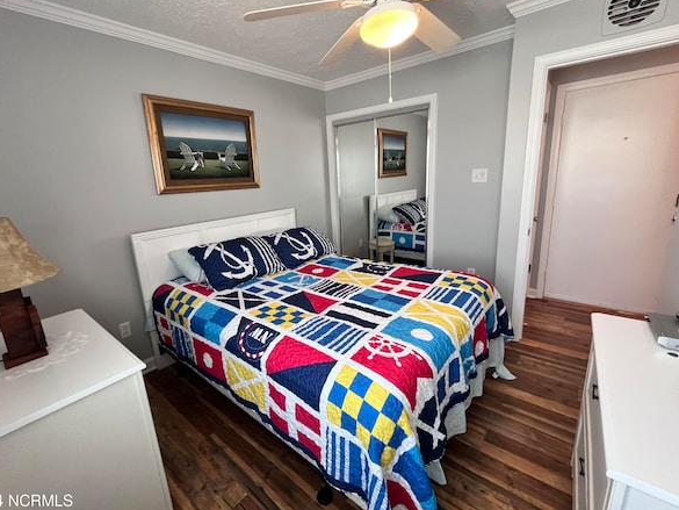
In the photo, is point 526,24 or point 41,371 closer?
point 41,371

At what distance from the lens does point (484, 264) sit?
110 inches

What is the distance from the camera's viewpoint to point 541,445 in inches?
64.4

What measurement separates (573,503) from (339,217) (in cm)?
298

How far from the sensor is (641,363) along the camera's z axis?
3.28 feet

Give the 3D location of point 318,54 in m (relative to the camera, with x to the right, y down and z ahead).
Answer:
(-0.18, -1.69, 2.51)

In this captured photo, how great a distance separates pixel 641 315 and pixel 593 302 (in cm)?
34

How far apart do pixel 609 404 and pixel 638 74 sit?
3.15 meters

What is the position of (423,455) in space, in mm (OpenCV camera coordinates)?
(340, 824, 1289)

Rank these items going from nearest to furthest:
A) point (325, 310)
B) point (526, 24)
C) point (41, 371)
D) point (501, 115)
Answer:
point (41, 371) < point (325, 310) < point (526, 24) < point (501, 115)

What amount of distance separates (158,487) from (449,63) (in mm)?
3332

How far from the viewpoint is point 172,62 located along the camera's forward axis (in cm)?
217

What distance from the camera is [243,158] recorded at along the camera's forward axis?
2.68 metres

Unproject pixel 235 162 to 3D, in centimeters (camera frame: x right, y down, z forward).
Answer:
(-92, -82, 262)

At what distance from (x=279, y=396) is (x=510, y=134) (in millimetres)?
2342

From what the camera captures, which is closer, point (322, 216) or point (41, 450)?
point (41, 450)

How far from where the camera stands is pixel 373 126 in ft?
11.0

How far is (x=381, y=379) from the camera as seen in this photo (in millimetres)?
1131

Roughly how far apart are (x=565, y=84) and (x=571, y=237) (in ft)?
4.81

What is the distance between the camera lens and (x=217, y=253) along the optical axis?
217 cm

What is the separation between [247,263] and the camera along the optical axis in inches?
87.8

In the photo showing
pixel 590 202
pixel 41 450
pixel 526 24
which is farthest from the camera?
pixel 590 202
